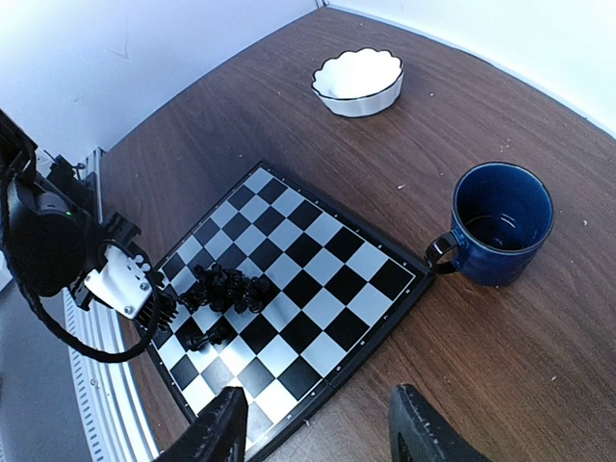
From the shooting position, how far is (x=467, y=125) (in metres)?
0.388

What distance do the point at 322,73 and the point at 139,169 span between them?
1.297 feet

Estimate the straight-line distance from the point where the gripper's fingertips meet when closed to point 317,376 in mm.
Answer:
201

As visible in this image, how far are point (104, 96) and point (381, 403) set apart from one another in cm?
84.3

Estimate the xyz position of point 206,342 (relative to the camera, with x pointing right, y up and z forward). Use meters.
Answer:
(-0.115, -0.122, 0.325)

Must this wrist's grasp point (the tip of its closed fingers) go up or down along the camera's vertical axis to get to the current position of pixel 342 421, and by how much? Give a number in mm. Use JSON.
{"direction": "down", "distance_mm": 121}

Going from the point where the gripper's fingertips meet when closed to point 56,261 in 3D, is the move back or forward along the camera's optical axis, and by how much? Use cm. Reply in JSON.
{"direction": "forward", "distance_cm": 7.8}

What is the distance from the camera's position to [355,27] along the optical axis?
0.613 m

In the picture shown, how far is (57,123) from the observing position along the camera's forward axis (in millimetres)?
615

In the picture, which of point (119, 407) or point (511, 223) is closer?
point (511, 223)

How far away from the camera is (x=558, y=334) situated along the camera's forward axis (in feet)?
0.772

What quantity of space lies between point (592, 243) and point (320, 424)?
13.28 inches

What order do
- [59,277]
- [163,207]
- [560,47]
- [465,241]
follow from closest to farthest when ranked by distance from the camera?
1. [59,277]
2. [465,241]
3. [560,47]
4. [163,207]

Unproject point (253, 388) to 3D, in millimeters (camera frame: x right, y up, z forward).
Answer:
(-57, -154, 287)

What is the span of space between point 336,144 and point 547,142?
0.945ft

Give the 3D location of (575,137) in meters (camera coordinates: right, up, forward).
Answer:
(0.350, 0.122, 0.328)

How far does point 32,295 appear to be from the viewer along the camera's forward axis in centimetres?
14.5

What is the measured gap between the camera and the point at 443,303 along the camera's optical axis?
0.290 m

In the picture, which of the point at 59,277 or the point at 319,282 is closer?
the point at 59,277

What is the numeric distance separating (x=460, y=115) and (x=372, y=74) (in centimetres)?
15.9

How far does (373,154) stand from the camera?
0.410 meters

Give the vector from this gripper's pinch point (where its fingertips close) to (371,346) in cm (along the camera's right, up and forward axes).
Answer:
(5.0, -5.2, 18.6)

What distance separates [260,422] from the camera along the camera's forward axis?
0.877ft

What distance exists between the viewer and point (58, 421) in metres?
0.337

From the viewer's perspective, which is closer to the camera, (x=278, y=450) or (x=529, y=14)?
(x=278, y=450)

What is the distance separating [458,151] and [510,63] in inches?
9.03

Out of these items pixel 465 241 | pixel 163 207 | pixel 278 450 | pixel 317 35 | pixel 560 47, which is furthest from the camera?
pixel 317 35
